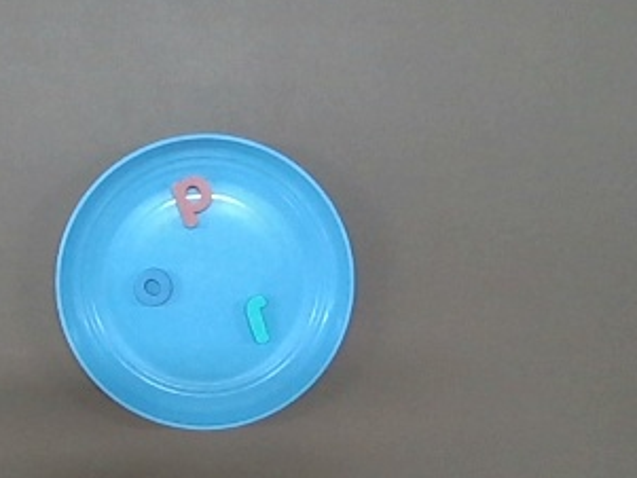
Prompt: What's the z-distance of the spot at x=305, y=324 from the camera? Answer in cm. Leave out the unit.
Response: 56.4

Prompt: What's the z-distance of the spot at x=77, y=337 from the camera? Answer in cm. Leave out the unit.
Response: 52.3

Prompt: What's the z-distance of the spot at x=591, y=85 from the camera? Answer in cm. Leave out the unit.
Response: 60.2

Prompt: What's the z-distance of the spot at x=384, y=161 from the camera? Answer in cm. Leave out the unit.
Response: 57.9

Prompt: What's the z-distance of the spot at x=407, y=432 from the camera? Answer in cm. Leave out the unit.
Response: 59.3

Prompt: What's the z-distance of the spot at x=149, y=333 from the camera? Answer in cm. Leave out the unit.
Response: 54.8

